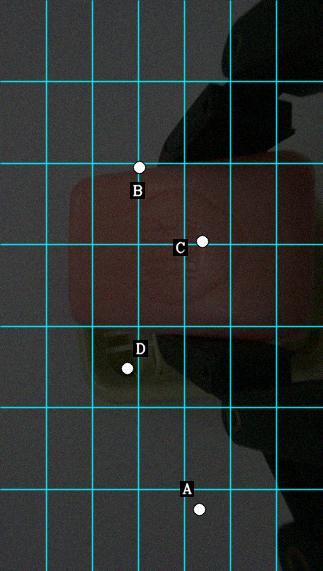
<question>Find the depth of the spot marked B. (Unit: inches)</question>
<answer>7.0</answer>
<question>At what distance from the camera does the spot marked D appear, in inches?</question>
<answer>6.2</answer>
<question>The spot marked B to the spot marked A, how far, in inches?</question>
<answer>7.6</answer>
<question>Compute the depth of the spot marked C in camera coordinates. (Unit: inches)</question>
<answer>3.1</answer>
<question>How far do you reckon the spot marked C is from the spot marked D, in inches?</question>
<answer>3.9</answer>
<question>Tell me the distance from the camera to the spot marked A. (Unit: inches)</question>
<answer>5.9</answer>
